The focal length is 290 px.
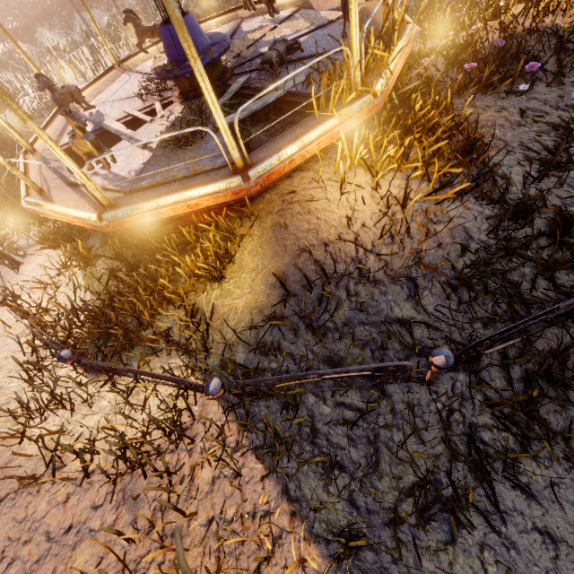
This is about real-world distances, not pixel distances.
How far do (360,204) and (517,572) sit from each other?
143 inches

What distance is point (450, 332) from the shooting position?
268 centimetres

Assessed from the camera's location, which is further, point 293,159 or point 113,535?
point 293,159

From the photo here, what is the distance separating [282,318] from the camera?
3391 millimetres

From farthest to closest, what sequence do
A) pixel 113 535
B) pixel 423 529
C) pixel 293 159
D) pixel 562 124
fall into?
pixel 562 124 → pixel 293 159 → pixel 113 535 → pixel 423 529

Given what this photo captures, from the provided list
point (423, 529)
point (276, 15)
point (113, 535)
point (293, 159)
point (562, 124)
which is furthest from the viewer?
point (276, 15)

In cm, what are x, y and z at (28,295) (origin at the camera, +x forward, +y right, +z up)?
(482, -434, -14)

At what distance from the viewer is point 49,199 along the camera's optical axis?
4.57 meters

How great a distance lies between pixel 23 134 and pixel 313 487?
13.4 meters

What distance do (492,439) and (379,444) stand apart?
1.09m

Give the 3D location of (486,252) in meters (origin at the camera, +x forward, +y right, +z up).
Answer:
(3.01, 2.09, 0.36)

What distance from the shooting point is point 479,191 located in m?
3.57

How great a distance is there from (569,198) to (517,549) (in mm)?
3533

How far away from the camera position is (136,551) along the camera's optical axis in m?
2.56

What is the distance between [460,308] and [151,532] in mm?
3657

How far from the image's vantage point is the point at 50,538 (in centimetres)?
264

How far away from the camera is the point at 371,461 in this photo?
270 centimetres

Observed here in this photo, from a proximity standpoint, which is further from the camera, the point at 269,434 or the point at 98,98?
the point at 98,98

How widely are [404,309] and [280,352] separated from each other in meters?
1.42

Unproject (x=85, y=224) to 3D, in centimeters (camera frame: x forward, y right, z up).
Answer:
(402, -282, 87)

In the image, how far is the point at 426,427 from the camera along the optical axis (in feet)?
8.80

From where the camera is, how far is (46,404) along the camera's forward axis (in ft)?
11.7

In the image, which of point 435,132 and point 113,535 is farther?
point 435,132
